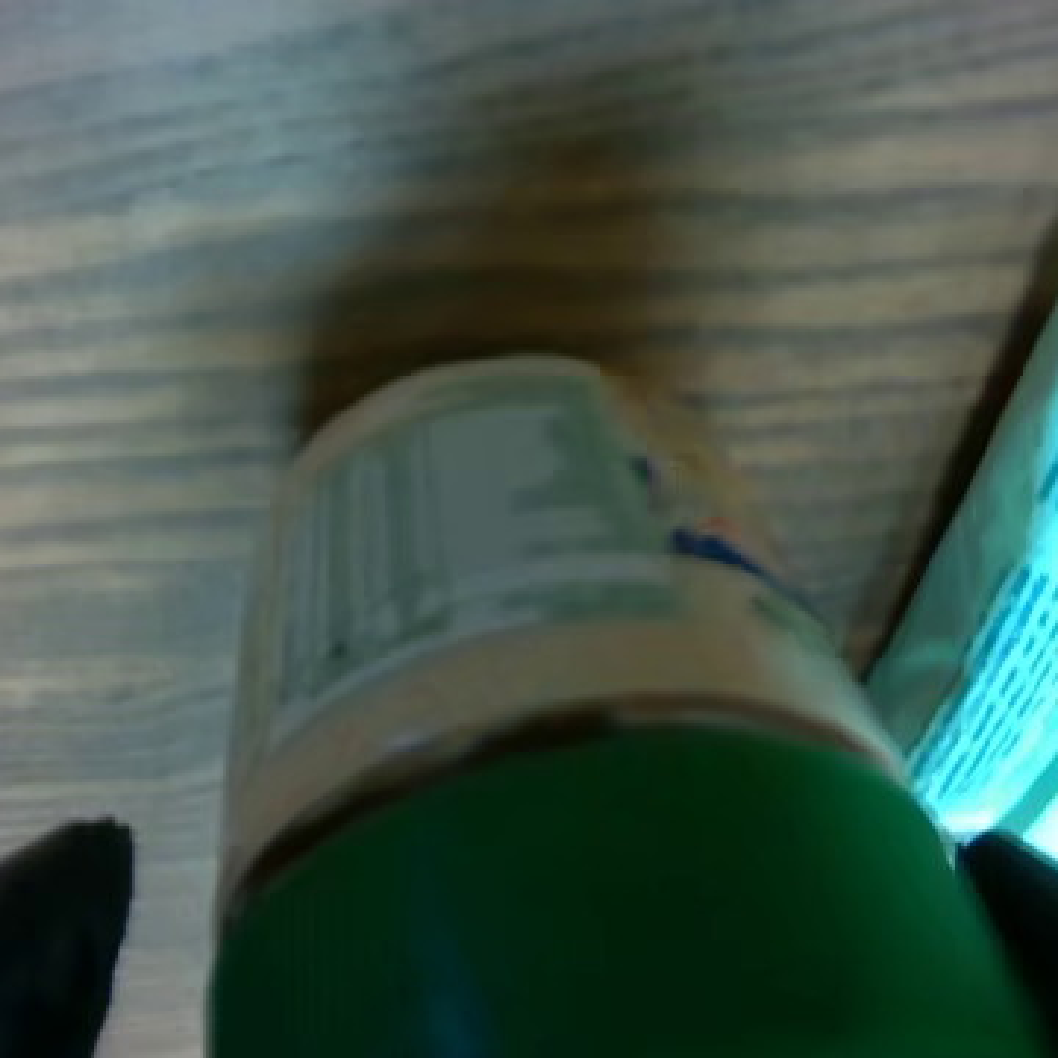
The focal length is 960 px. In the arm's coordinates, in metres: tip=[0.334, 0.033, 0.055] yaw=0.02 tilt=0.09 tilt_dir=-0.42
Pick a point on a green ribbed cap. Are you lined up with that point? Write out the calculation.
Green ribbed cap: pixel (665, 891)
Spot straight below the gripper: (514, 573)
Gap right in the picture ~ 0.006 m
Gap up in the picture ~ 0.024 m, after correcting for the viewing angle (in raw pixels, the point is below the landing spot)
Picture right, in the arm's axes = (cos(yaw), sin(yaw)) = (cos(0.02), sin(0.02)) = (1.000, 0.020)
Picture up, in the arm's axes = (-sin(yaw), cos(yaw)) = (-0.020, 1.000)
Move = gap right * picture right + gap up * picture up = 0.006 * (1.000, 0.020) + 0.024 * (-0.020, 1.000) = (0.006, 0.024) m
New position = tip + move = (0.334, 0.033) + (0.006, 0.024) = (0.340, 0.057) m
Length of the move = sqrt(0.006**2 + 0.024**2) = 0.025 m
Lined up (within 0.02 m)? 0.025 >= 0.02, so no
